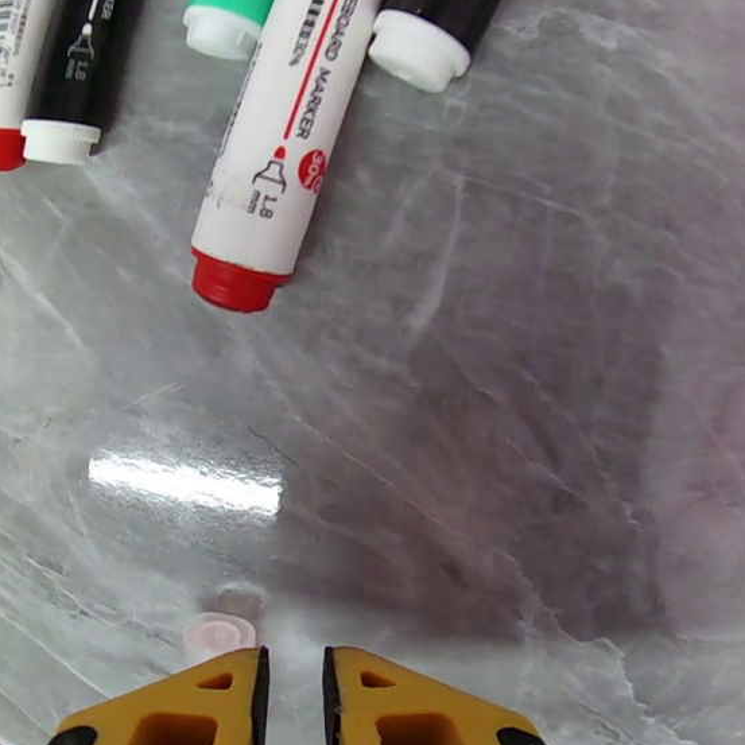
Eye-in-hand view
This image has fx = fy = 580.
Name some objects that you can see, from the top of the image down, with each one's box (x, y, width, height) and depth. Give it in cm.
1. small translucent plastic cap: [183, 5, 78, 56]; 7.6 cm
2. small translucent plastic cap: [369, 11, 103, 82]; 6.8 cm
3. small translucent plastic cap: [22, 120, 80, 46]; 8.7 cm
4. small translucent plastic cap: [193, 248, 98, 66]; 8.3 cm
5. small translucent plastic cap: [183, 613, 73, 54]; 11.8 cm

